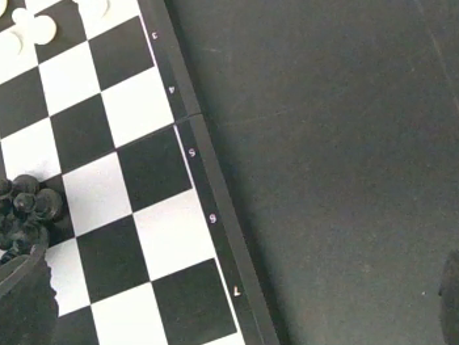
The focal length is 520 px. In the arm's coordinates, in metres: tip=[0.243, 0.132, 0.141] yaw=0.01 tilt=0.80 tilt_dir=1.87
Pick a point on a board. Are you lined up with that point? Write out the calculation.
Board: pixel (165, 331)
Going straight down, the gripper lands at: (335, 272)
Offset right in the picture ~ -0.071 m
Offset up in the picture ~ -0.024 m
Picture right, in the arm's axes = (cos(yaw), sin(yaw)) = (cos(0.01), sin(0.01)) = (1.000, 0.010)
Picture up, in the arm's axes = (-sin(yaw), cos(yaw)) = (-0.010, 1.000)
Move = offset right * picture right + offset up * picture up = -0.071 * (1.000, 0.010) + (-0.024) * (-0.010, 1.000) = (-0.071, -0.025) m
New position = tip + move = (0.243, 0.132) + (-0.071, -0.025) = (0.172, 0.107) m
Length of the move = sqrt((-0.071)**2 + (-0.025)**2) = 0.075 m
Lined up (within 0.02 m)? 0.075 >= 0.02, so no
